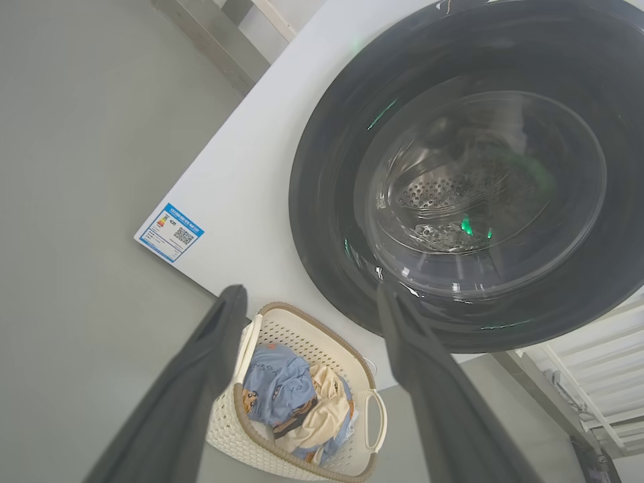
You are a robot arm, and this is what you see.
The spot at (304, 464) is at a depth of 42.6 cm.
The actual distance between the spot at (216, 262) and the spot at (367, 449) is close to 39.2 cm.
The spot at (301, 412) and the spot at (622, 217) sit about 53.5 cm from each other.
The range from the camera to the spot at (367, 449) is 54.4 cm.
The camera is separated from the spot at (334, 174) by 39.7 cm.
The actual distance between the spot at (286, 243) and the spot at (304, 464) is close to 29.2 cm.
Depth-wise, of the spot at (622, 217) and the spot at (216, 262), the nearer is the spot at (622, 217).
